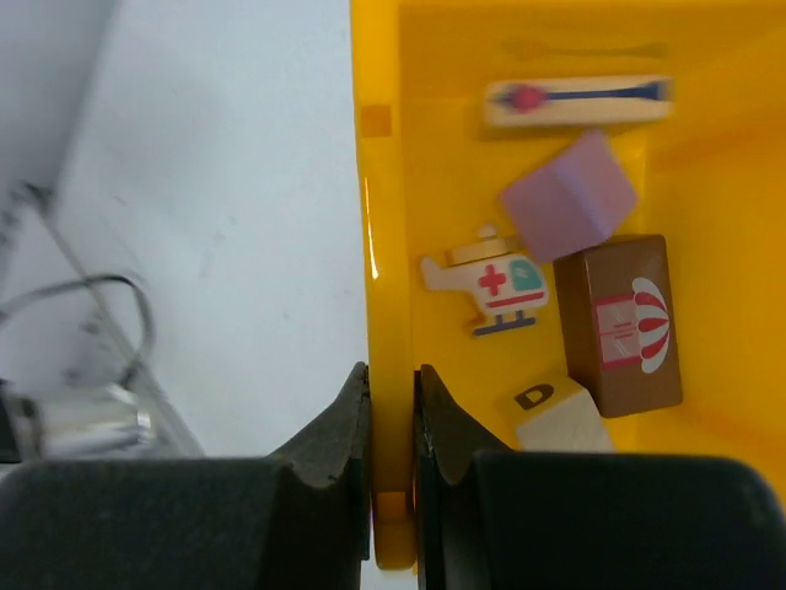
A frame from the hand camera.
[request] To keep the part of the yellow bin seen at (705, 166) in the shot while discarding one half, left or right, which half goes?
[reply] left
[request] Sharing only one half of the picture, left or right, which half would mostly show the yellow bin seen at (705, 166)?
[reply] right
